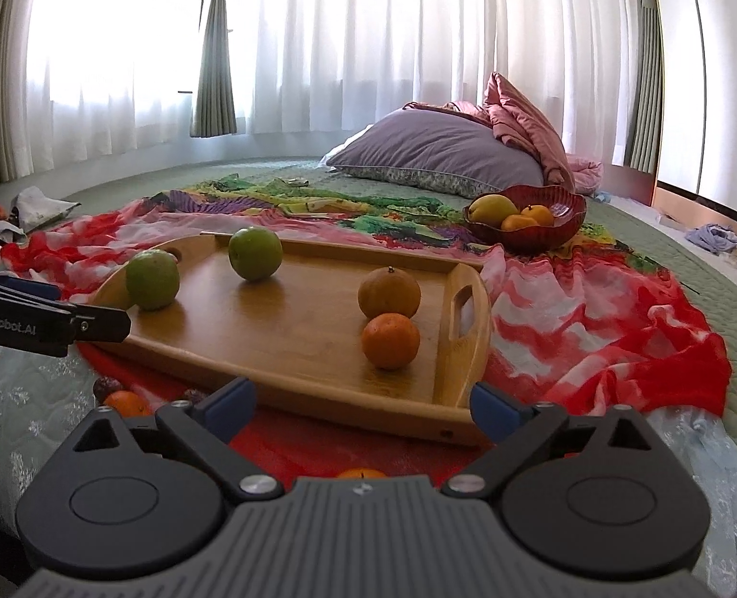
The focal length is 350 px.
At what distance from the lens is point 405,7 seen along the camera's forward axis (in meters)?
1.273

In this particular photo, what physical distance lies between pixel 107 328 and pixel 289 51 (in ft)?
6.015

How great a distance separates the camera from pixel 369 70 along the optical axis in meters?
1.480

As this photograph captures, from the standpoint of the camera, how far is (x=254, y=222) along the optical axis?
547 millimetres

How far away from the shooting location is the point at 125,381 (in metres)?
0.211

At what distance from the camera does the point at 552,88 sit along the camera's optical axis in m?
1.329

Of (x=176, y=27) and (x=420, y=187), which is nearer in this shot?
(x=420, y=187)

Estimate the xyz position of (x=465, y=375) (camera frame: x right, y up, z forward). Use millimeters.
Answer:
(61, -48, 216)

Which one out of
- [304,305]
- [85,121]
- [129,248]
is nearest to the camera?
[304,305]

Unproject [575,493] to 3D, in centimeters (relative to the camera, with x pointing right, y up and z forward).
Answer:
(3.7, -3.5, 4.9)

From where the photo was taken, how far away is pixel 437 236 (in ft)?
1.785

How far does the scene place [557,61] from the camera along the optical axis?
1.239m

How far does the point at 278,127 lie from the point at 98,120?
95.6 centimetres

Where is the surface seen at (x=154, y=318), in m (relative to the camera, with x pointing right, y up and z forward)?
(-0.201, -0.019, 0.293)

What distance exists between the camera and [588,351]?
0.271 metres

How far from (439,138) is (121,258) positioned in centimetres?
88.3

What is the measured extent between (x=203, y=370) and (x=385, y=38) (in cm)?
174.2

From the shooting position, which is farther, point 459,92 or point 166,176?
point 459,92

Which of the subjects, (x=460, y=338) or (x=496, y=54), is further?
(x=496, y=54)

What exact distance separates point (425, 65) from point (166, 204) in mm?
1360

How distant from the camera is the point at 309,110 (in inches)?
64.00

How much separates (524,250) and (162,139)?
1.670m

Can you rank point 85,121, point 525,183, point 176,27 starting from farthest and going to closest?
point 176,27 > point 85,121 > point 525,183
